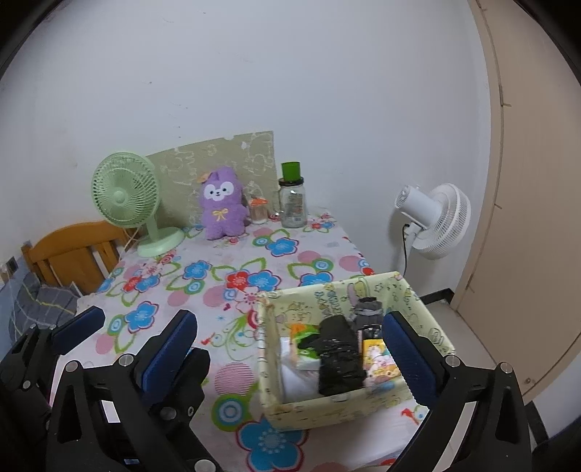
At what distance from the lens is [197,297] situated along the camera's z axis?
422 mm

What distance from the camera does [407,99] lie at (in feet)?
1.988

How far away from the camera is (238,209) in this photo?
0.635 m

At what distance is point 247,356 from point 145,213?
463mm

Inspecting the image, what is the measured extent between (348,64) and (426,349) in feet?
2.681

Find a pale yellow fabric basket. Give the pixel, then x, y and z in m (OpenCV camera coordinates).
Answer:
(338, 410), at (0.043, 0.140, 0.154)

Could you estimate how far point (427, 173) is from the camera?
2.497ft

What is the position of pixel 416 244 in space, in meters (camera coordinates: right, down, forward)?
(0.460, -0.016, 0.714)

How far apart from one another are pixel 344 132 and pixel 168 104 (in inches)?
23.41

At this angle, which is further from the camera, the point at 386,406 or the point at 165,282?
the point at 165,282

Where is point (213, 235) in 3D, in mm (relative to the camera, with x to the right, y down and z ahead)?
(-219, -39, 630)

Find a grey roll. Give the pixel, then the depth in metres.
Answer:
(368, 310), 0.263 metres

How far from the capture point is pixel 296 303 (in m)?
0.285

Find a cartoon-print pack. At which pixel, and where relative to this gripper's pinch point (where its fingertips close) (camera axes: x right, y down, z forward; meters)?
[379,361], offset (0.099, 0.087, 0.081)

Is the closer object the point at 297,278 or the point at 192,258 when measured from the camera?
the point at 297,278

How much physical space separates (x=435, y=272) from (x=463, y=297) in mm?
305

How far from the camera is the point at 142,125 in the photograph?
1.791 feet

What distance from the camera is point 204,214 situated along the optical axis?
62.6 centimetres

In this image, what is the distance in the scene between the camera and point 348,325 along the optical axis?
9.87 inches

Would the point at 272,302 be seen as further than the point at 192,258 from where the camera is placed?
No
